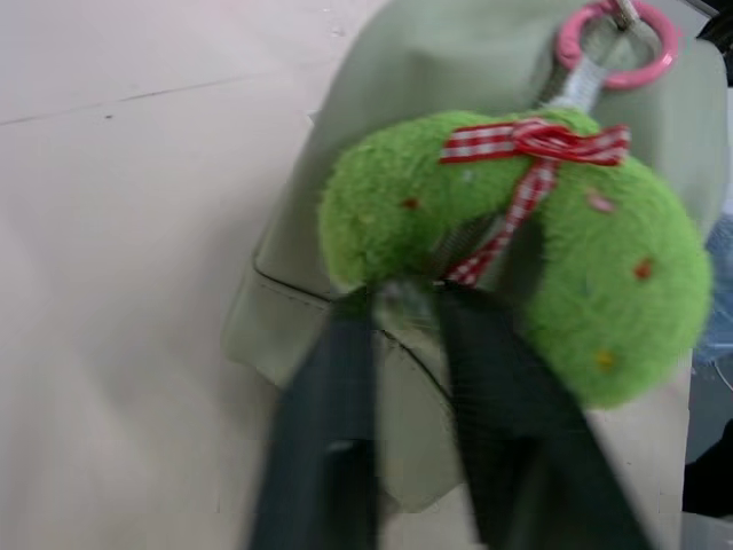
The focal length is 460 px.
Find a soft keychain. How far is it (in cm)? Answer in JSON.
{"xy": [616, 308], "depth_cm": 8.0}
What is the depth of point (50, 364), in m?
0.16
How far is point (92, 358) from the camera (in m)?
0.17
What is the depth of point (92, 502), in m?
0.14
